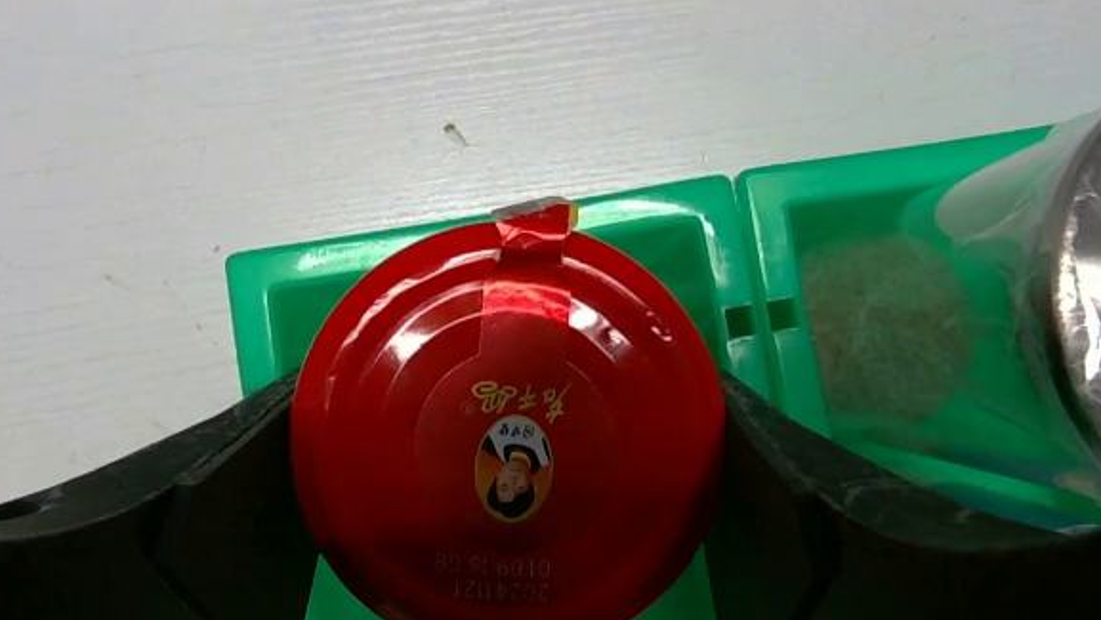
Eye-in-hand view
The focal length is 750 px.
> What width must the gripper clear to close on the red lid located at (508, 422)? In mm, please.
65 millimetres
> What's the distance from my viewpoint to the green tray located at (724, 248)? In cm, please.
17.5 centimetres
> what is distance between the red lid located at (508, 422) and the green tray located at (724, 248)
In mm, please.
87 millimetres
